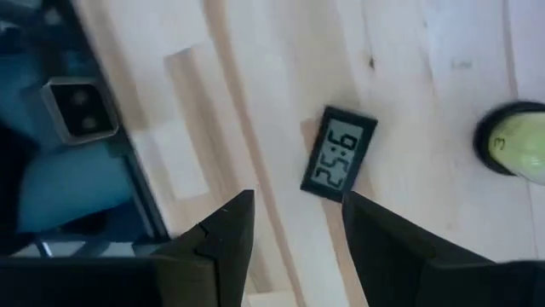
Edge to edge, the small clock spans 3.3 centimeters.
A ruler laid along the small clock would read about 6.0 centimeters.
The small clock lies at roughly 18.0 centimeters from the camera.
